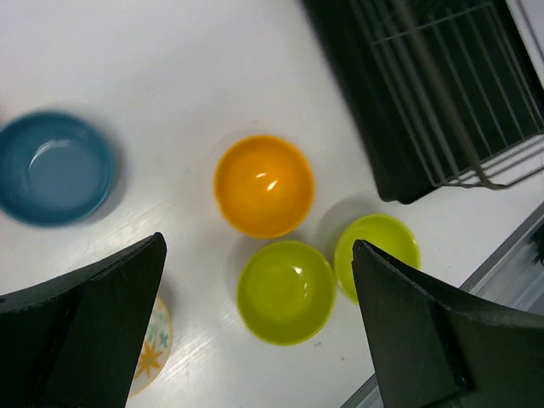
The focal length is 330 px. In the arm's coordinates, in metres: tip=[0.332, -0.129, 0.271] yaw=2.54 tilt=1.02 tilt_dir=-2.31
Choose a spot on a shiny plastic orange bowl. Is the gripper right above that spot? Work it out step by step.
Shiny plastic orange bowl: at (263, 183)
Where the gripper would land: (219, 246)
Offset right in the picture ≈ 0.049 m
Offset up in the picture ≈ 0.076 m
Picture right, in the arm's axes = (cos(yaw), sin(yaw)) = (cos(2.54), sin(2.54)) = (-0.824, 0.566)
Picture up, in the arm's axes = (-sin(yaw), cos(yaw)) = (-0.566, -0.824)
Move = offset right × picture right + offset up × picture up = 0.049 × (-0.824, 0.566) + 0.076 × (-0.566, -0.824) = (-0.083, -0.035) m
Target = tip + move = (0.332, -0.129) + (-0.083, -0.035) = (0.249, -0.164) m
Distance to move = √((-0.083)² + (-0.035)²) = 0.090 m
Lined up (within 0.02 m)? 0.090 ≥ 0.02, so no
